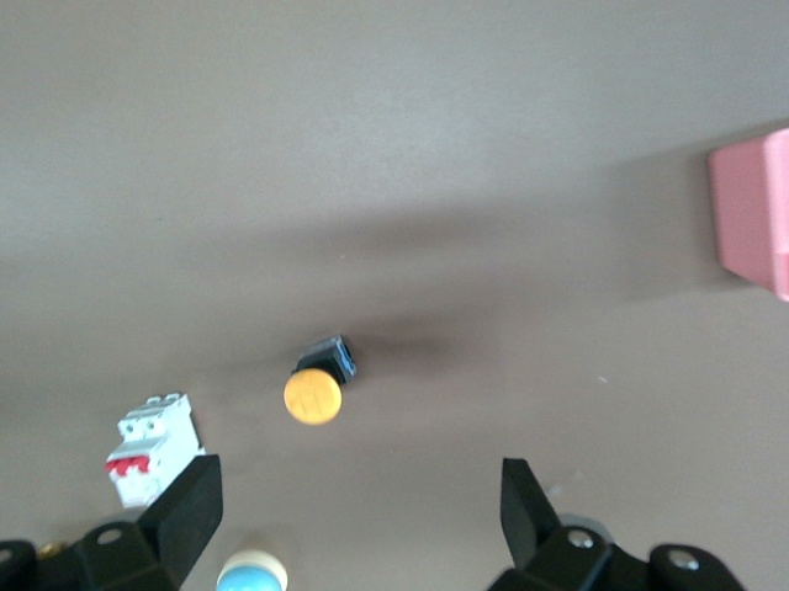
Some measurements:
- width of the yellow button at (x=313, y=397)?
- roughly 1.5 in
